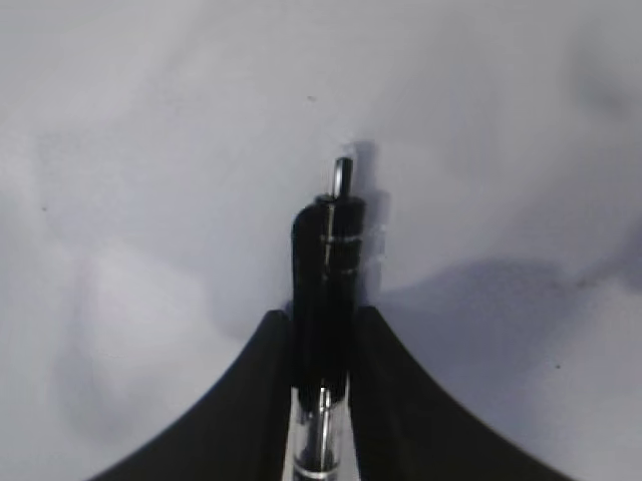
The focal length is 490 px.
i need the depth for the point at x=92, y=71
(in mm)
115 mm.

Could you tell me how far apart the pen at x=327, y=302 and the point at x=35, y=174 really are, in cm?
7.9 cm.

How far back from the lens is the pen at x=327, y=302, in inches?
4.3 in.

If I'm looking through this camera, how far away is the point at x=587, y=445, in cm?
11.9 cm.

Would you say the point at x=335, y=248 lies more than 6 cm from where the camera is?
Yes.

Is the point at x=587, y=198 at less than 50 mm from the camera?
No.

